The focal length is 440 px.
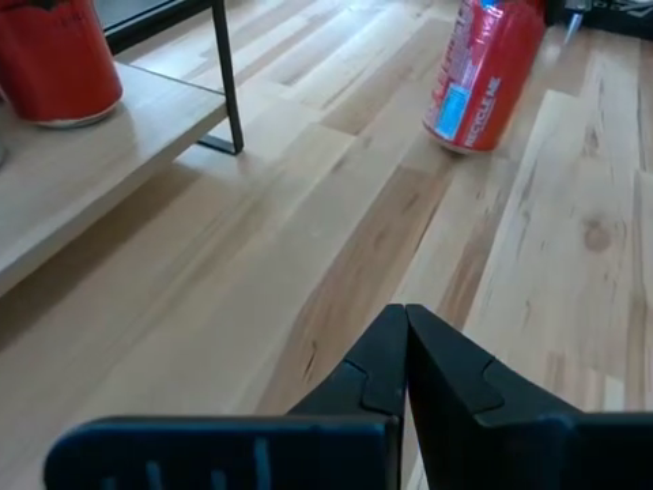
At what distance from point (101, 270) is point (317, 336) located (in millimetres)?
138

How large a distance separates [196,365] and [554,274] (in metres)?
0.219

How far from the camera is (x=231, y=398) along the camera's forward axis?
0.719ft

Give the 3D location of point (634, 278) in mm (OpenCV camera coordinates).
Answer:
(198, 21, 265)

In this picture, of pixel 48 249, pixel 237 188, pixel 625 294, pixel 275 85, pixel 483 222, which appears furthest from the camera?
pixel 275 85

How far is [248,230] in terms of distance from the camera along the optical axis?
0.296 m

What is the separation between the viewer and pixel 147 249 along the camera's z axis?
28.5cm

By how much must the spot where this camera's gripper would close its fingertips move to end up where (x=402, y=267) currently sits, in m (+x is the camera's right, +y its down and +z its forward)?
(0.028, -0.006, 0.166)

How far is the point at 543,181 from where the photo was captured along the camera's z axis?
331 mm

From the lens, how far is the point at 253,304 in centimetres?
25.7

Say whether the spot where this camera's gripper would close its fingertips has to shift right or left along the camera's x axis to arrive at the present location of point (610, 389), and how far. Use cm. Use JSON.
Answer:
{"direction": "right", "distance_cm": 12.8}

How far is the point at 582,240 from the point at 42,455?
1.073 feet

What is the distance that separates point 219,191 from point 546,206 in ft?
0.781

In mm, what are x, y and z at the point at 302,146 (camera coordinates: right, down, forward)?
(-18, -79, 360)

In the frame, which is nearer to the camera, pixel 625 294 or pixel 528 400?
pixel 528 400

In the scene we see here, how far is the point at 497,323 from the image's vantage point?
0.805 feet

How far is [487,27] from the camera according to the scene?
282 millimetres

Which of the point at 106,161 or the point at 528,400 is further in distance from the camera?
the point at 106,161

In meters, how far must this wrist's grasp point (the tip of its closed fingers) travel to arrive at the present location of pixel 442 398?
0.038

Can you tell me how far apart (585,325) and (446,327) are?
0.661 feet

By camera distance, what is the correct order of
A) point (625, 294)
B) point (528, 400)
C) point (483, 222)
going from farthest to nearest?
point (483, 222)
point (625, 294)
point (528, 400)

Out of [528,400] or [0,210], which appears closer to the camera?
[528,400]

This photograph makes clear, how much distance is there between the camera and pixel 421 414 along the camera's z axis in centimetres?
8.6

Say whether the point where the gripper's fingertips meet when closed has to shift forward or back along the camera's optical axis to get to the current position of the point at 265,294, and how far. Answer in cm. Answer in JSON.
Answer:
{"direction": "forward", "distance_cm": 15.3}

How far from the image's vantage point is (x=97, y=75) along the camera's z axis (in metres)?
0.281

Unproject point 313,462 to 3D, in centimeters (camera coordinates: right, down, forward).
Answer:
(-0.1, 1.8, 3.6)

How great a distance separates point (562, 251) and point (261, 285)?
19.7 cm
